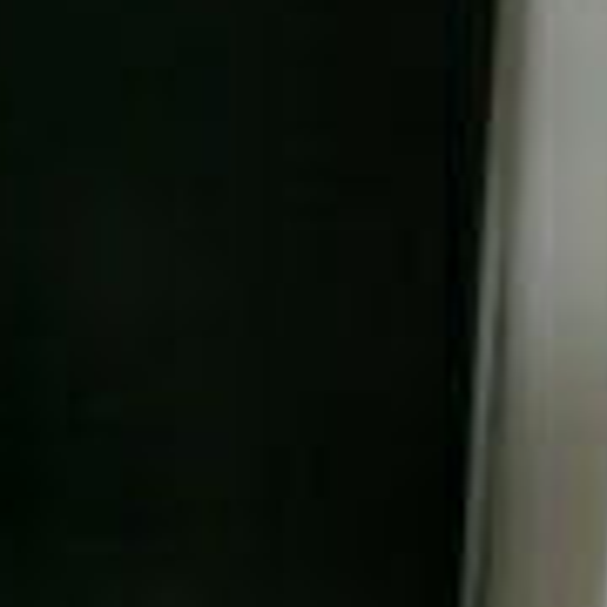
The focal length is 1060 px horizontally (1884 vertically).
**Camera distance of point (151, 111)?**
about 8.8 centimeters

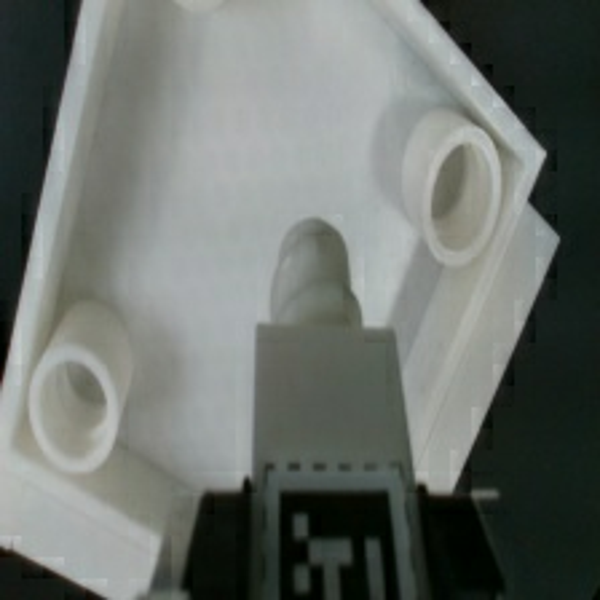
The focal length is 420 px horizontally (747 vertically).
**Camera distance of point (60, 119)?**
about 14.4 centimeters

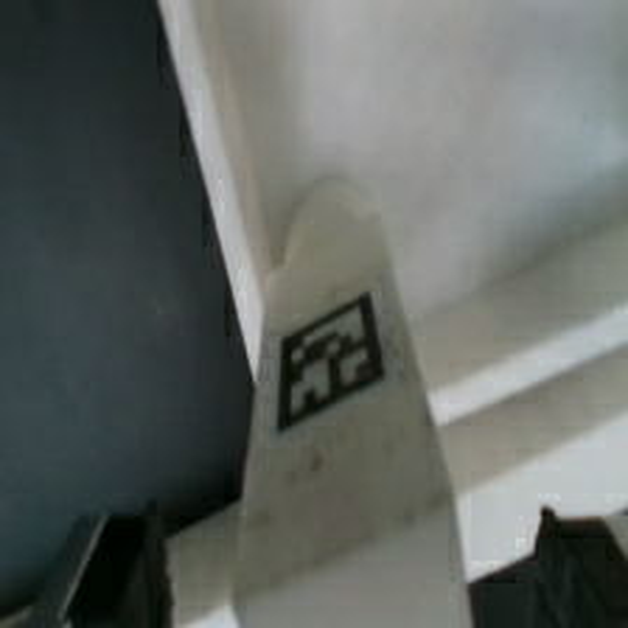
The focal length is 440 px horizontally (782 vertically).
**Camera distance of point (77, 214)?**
about 13.9 centimeters

